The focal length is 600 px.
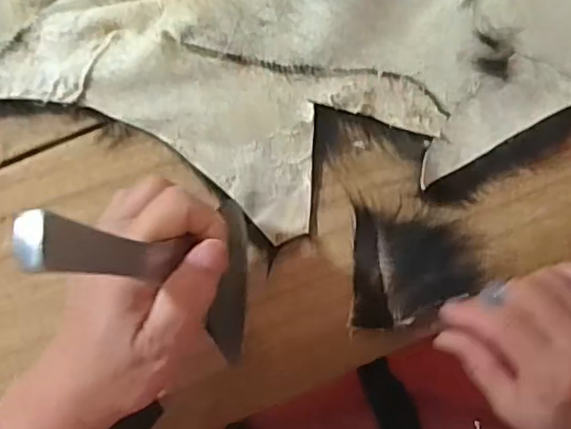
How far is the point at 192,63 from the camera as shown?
0.39m

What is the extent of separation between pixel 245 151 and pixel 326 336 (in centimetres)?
13.1

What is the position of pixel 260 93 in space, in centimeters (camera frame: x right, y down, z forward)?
(-1.2, -7.3, 39.1)

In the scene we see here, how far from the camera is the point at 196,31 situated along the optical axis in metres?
0.39

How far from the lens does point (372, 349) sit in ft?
1.30

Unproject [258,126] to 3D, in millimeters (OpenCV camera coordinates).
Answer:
(-14, -54, 394)

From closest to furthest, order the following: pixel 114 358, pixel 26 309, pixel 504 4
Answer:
pixel 114 358 < pixel 504 4 < pixel 26 309

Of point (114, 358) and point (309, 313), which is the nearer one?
point (114, 358)

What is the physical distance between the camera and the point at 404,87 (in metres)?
0.38

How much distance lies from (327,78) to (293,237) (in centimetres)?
10.2

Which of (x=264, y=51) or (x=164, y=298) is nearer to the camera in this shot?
(x=164, y=298)

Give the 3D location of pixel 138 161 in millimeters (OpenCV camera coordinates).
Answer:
(-88, -32, 412)

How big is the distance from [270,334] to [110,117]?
0.17 metres

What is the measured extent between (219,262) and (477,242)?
175 mm

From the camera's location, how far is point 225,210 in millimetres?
362

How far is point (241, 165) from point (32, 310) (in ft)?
0.53

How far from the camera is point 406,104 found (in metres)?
0.38

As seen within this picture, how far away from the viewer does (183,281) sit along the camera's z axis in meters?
0.30

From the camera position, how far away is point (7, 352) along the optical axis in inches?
16.46

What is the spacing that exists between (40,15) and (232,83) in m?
0.12

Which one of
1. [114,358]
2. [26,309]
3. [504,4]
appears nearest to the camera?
[114,358]

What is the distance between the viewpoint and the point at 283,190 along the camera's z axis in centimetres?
39.7

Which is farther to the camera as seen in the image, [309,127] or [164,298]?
[309,127]
